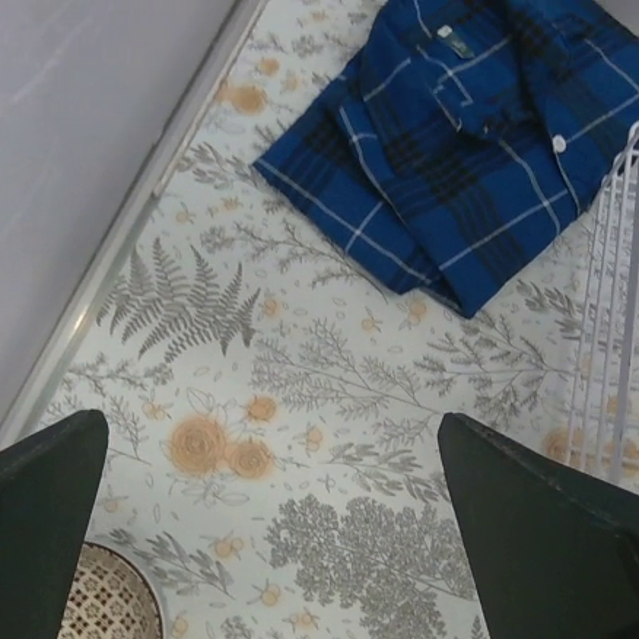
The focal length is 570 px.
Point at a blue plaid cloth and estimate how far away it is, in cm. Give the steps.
Pixel: (471, 130)
Edges: (366, 42), (577, 216)
Apparent size = sqrt((577 - 366)^2 + (216 - 42)^2) = 273 px
Physical size: about 21.6 cm
Depth = focal length * physical size / apparent size = 570 * 21.6 / 273 = 45.1 cm
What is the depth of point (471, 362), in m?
0.446
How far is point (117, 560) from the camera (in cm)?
35.0
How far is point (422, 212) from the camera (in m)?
0.448
